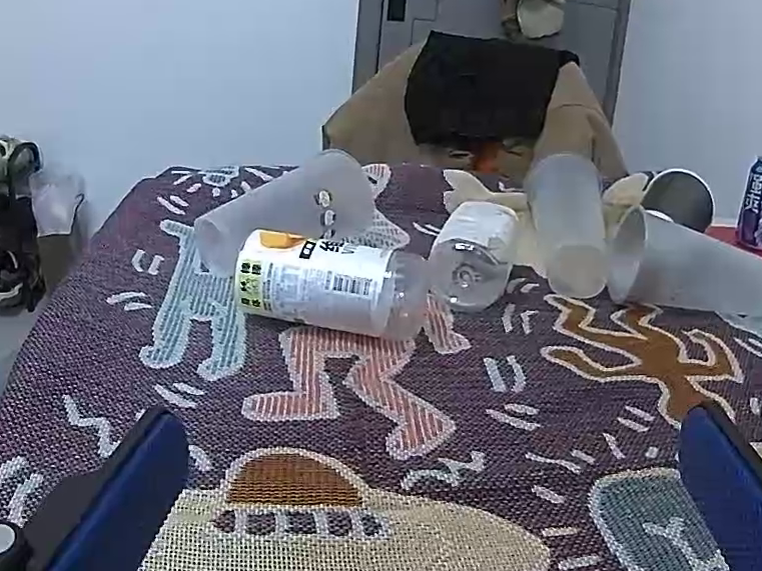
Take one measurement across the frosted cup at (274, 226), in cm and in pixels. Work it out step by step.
Actual size ≈ 16.5 cm
Opposite edges: (205, 261), (368, 180)
Apparent size = √((368 - 205)² + (261 - 180)²) = 182 px
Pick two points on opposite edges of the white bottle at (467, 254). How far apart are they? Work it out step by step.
Actual size ≈ 6.4 cm
Opposite edges: (431, 248), (512, 263)
Apparent size = √((512 - 431)² + (263 - 248)²) = 82 px
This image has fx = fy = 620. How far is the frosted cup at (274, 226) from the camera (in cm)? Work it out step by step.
Distance from the camera = focal length · actual size / apparent size = 620 · 16.5 / 182 = 56.2 cm
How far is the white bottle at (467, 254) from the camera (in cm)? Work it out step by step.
Distance from the camera = focal length · actual size / apparent size = 620 · 6.4 / 82 = 48.4 cm
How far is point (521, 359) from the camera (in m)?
0.43
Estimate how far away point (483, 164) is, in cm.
119.7
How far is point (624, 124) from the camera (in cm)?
198.8
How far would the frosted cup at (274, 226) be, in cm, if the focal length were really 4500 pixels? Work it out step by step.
Distance from the camera = focal length · actual size / apparent size = 4500 · 16.5 / 182 = 408.0 cm
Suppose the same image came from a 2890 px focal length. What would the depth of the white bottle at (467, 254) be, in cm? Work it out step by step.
Distance from the camera = focal length · actual size / apparent size = 2890 · 6.4 / 82 = 225.6 cm
